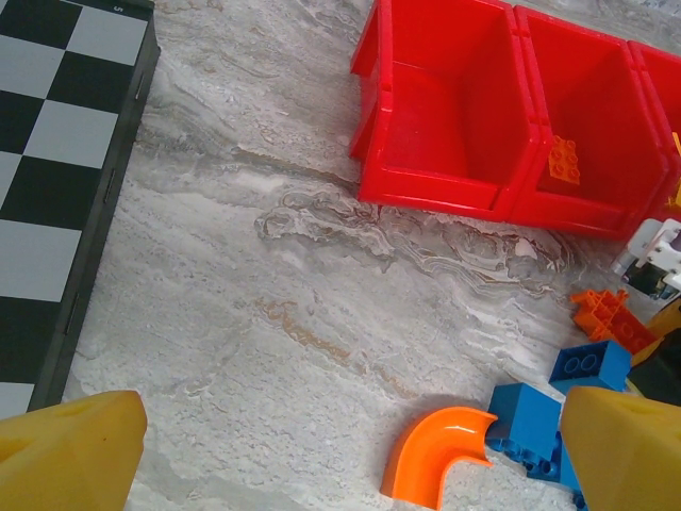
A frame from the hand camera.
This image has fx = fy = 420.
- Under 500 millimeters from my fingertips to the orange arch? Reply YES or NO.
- YES
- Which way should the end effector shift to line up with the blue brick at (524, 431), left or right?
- right
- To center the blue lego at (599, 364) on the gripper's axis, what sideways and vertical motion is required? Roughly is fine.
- 172 millimeters right; 119 millimeters down
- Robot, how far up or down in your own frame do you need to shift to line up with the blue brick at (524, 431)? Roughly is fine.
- 142 millimeters down
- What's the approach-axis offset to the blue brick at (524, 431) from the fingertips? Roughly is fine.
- 122 millimeters
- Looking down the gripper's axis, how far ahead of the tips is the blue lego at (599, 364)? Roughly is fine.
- 158 millimeters
